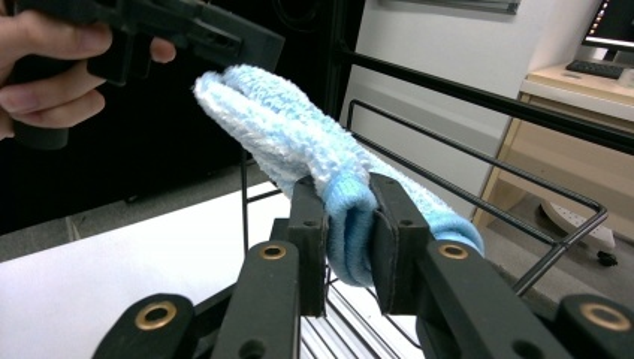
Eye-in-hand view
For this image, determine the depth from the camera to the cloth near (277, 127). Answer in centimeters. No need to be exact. Depth: 11 centimeters.
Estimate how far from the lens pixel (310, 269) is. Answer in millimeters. Roughly 75 millimeters from the viewpoint.
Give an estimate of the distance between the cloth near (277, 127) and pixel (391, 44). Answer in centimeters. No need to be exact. That's roughly 155 centimeters.
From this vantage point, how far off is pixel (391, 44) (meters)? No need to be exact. 1.49 meters, roughly.
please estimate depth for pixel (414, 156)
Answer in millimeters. 1580 millimeters or so.
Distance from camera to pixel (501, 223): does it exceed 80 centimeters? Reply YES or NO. YES.
